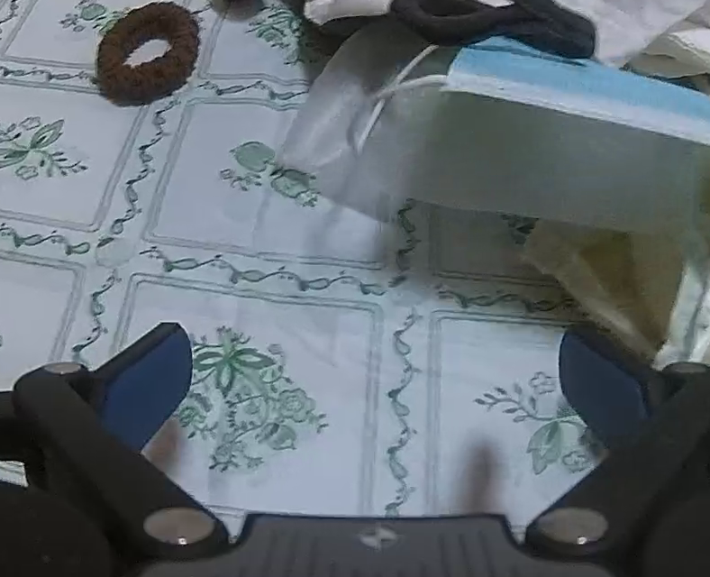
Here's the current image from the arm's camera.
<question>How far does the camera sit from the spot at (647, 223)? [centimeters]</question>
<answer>I'd estimate 19.2 centimeters.</answer>
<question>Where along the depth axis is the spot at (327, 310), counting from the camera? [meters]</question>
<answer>Around 0.222 meters.</answer>
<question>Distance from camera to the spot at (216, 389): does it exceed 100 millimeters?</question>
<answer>yep</answer>
